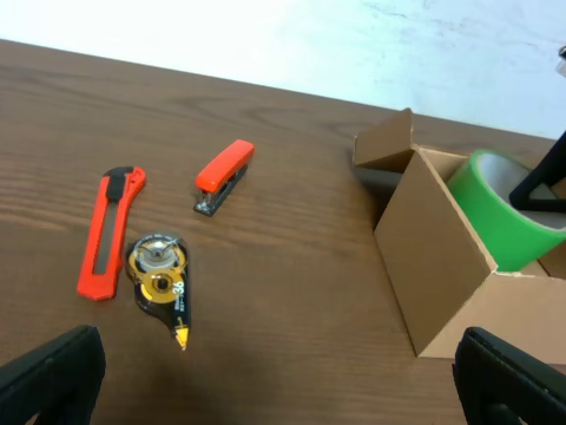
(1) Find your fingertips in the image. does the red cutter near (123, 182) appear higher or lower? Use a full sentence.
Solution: In the image, the red cutter near (123, 182) appears higher than the fingertips.
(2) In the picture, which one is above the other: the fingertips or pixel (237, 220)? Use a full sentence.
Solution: Pixel (237, 220) appears above the fingertips in the picture.
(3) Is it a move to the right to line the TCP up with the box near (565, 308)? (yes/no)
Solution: Yes
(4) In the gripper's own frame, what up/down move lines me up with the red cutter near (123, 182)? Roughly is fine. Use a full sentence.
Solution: The gripper's vertical error to the red cutter near (123, 182), expressed in its own frame, is 5 centimeters down.
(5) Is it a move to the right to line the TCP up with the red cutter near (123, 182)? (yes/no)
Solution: No
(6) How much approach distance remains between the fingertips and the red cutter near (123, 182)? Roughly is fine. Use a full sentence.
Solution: The axial distance from the jaws to the red cutter near (123, 182) is 25 centimeters.
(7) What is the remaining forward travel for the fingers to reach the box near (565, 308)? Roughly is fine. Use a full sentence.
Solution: Looking down the gripper's axis, the fingertips are behind the box near (565, 308) by 12 centimeters.
